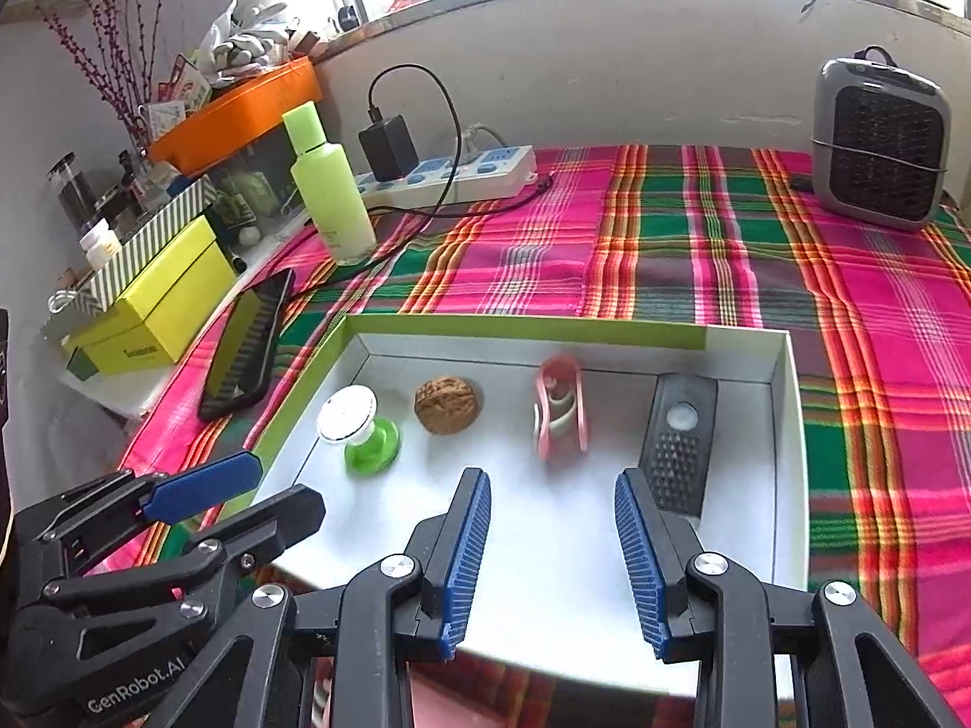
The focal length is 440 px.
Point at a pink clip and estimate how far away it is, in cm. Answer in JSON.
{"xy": [561, 377], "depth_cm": 20.2}
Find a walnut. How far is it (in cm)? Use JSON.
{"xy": [446, 406], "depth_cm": 20.1}
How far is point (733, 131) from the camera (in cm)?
45.1
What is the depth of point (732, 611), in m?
0.064
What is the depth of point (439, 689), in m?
0.121
